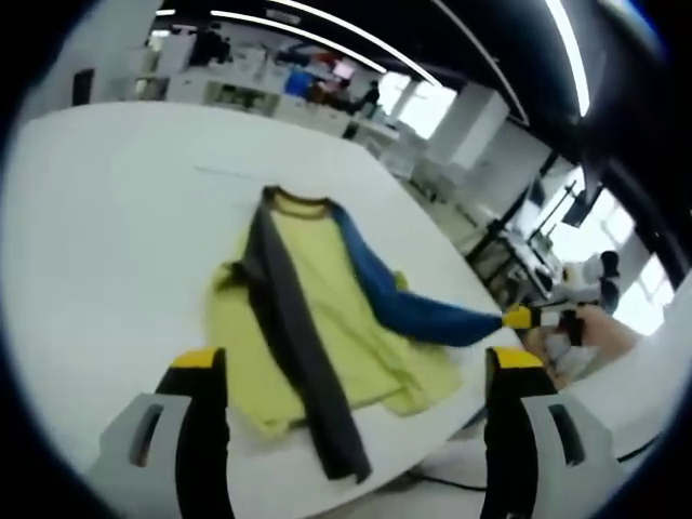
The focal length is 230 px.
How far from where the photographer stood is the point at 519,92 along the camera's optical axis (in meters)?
2.438

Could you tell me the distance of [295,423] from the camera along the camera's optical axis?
0.175 metres

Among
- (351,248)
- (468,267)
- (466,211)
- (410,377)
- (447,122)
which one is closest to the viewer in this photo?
(410,377)

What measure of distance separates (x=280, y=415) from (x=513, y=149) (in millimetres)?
5238

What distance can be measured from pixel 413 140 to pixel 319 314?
2446 millimetres

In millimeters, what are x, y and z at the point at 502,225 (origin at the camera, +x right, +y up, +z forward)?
(560, 108, 743)

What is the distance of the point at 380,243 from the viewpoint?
1.625 feet

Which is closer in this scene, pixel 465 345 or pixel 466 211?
pixel 465 345

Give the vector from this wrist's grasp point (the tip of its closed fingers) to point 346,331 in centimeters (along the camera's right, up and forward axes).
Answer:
(-0.9, -4.9, 16.0)

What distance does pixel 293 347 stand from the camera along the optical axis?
214 millimetres

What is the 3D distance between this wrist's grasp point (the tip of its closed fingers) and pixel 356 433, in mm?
135

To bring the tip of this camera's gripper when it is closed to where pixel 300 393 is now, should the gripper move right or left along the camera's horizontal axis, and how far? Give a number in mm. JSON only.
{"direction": "left", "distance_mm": 50}

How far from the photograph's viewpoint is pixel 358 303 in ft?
1.077

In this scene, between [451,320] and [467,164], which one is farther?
[467,164]

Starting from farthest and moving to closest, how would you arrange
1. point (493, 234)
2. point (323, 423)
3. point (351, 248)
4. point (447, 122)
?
point (447, 122) > point (493, 234) > point (351, 248) > point (323, 423)

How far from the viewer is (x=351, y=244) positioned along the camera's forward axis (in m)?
0.407

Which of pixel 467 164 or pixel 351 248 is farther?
pixel 467 164

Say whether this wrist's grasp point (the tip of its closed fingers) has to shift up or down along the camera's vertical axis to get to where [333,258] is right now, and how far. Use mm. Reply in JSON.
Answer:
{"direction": "up", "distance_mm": 42}

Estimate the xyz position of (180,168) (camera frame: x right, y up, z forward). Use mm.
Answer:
(-363, 178, 348)

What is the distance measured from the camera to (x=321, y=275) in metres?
0.337

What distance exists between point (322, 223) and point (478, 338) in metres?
0.347

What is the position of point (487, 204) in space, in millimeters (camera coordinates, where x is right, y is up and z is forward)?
(2730, 1015, 4128)

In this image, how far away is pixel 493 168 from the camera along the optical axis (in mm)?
3937

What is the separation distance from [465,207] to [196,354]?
526.6 cm

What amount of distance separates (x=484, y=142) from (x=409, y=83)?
3482 mm

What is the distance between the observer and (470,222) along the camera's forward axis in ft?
14.861

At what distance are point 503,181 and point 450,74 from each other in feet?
8.653
